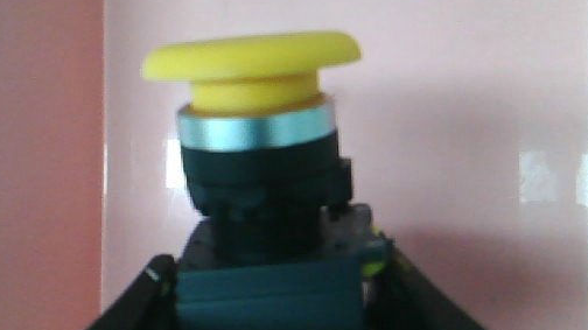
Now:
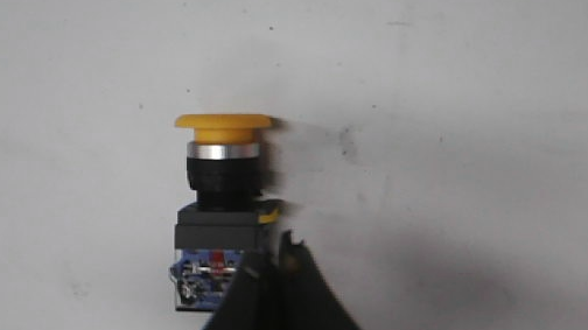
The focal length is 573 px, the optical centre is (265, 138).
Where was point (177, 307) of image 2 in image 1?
out of view
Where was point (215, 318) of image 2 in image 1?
on the gripper
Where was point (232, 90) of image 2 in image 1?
out of view
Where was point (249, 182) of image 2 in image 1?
moved
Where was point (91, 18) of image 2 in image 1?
out of view
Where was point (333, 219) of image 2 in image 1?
out of view
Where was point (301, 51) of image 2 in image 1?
out of view
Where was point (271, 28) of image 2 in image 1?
out of view
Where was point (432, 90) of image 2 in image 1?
out of view
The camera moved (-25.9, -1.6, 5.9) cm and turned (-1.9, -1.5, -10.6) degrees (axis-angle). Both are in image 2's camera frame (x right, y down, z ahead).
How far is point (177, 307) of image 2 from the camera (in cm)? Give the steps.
Match in image 1: out of view, so can't triangulate
Depth ≈ 22.6 cm
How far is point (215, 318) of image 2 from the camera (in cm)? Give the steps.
Match in image 1: it moves with the camera, so can't triangulate
Depth ≈ 8.7 cm
